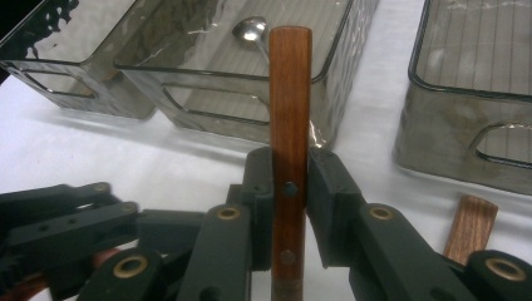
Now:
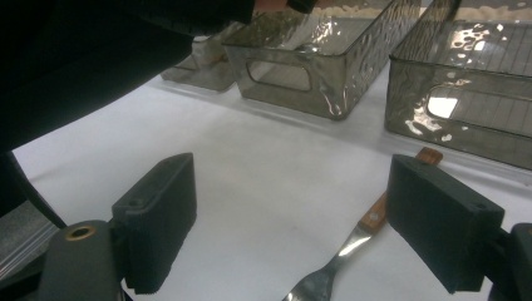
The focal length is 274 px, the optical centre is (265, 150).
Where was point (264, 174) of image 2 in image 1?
hidden
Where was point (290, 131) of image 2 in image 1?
hidden
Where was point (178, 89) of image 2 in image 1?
[84, 122]
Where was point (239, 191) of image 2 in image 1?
out of view
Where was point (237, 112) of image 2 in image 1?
[173, 153]
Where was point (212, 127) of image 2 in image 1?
[142, 187]
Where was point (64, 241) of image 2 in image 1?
on the gripper
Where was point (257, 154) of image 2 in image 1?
hidden
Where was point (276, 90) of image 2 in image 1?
[221, 120]
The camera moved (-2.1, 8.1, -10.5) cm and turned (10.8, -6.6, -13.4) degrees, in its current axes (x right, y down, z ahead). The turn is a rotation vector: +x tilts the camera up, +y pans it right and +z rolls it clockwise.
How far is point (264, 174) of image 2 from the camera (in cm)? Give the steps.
In image 1: hidden, so can't triangulate
Estimated depth ≈ 26.2 cm
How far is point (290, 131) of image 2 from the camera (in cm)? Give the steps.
In image 1: hidden, so can't triangulate
Estimated depth ≈ 29.9 cm
